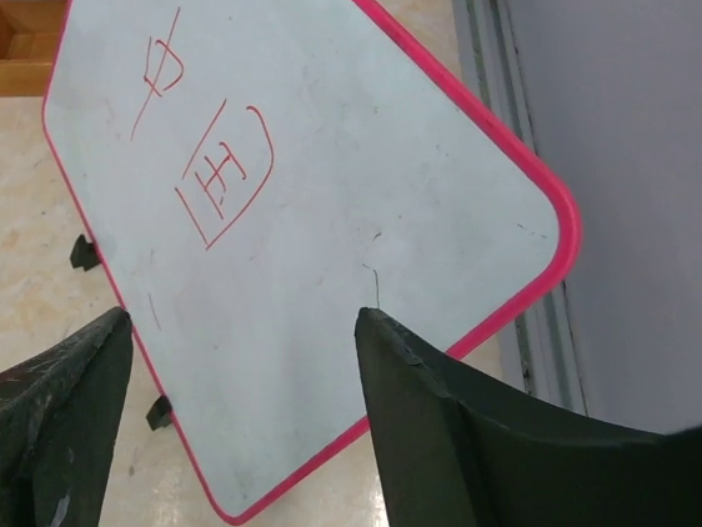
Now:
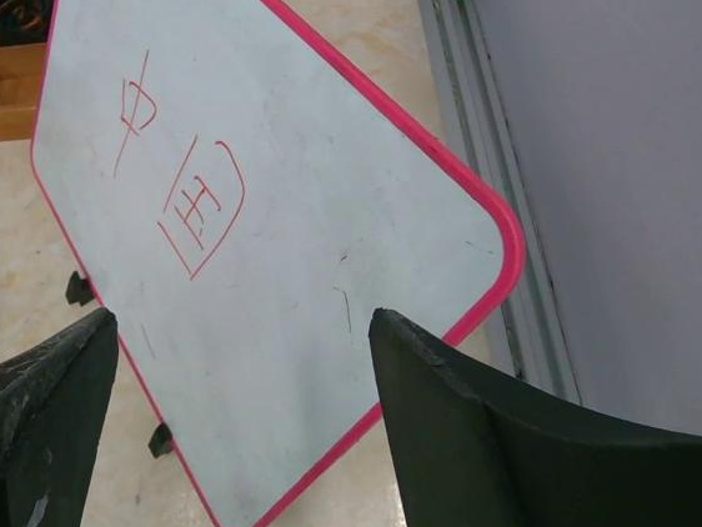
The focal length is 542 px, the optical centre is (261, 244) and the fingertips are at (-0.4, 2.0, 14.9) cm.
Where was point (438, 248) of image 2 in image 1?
[485, 230]
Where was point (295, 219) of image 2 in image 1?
[327, 191]
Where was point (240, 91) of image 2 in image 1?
[278, 55]
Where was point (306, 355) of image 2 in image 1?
[326, 333]
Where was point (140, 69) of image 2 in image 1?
[169, 27]
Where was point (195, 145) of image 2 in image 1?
[223, 109]
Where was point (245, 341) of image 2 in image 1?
[260, 316]
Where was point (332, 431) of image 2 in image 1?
[346, 414]
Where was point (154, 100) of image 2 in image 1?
[182, 60]
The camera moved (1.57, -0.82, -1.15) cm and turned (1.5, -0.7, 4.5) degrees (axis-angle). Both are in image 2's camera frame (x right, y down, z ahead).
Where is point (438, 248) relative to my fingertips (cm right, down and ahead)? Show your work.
In image 1: (485, 230)
Lens distortion: small
Without the rotation = (485, 230) rotated by (-1.5, 0.7, -4.5) degrees = (491, 226)
Shift in x = 491 - 438 = 53 px
Pixels from centre = 491 - 261 = 230 px
Depth = (focal length · move right - pixels from centre · move ahead) / shift = (542 · 1.57 - 230 · (-1.15)) / 53 = (850.94 - (-264.5)) / 53 = 1115.44 / 53 = 21.0 cm
Right of the camera = (x - centre x) · depth / focal length = (438 - 261) · 21.0 / 542 = 6.9 cm
Down from the camera = (y - centre y) · depth / focal length = (248 - 244) · 21.0 / 542 = 0.2 cm
Offset = (right, down, depth) - fingertips = (6.9, 0.2, 21.0) - (-0.4, 2.0, 14.9) = (7.3, -1.8, 6.1) cm
Would closing now pinch that exact spot? no
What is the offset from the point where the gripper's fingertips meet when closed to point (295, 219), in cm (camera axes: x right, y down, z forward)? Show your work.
In image 1: (327, 191)
Lens distortion: small
Without the rotation = (327, 191) rotated by (-1.5, 0.7, -4.5) degrees = (330, 200)
Shift in x = 330 - 295 = 35 px
Pixels from centre = 330 - 261 = 69 px
Depth = (focal length · move right - pixels from centre · move ahead) / shift = (542 · 1.57 - 69 · (-1.15)) / 35 = (850.94 - (-79.35)) / 35 = 930.29 / 35 = 26.6 cm
Right of the camera = (x - centre x) · depth / focal length = (295 - 261) · 26.6 / 542 = 1.7 cm
Down from the camera = (y - centre y) · depth / focal length = (219 - 244) · 26.6 / 542 = -1.2 cm
Offset = (right, down, depth) - fingertips = (1.7, -1.2, 26.6) - (-0.4, 2.0, 14.9) = (2.1, -3.2, 11.7) cm
Would closing now pinch that exact spot? no
